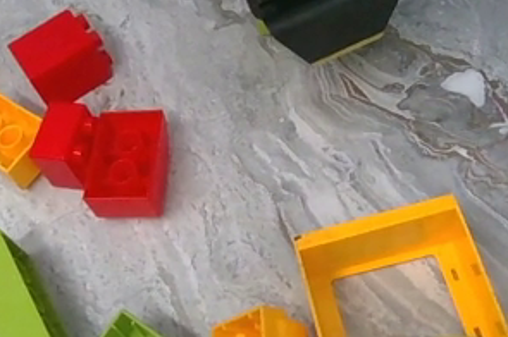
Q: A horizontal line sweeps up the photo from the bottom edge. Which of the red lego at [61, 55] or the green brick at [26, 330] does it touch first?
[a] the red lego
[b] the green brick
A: b
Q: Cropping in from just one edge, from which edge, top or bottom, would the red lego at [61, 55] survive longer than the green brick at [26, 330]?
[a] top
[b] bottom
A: b
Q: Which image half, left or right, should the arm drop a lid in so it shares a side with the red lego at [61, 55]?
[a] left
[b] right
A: a
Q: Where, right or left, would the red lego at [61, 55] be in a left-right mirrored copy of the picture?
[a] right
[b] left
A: a
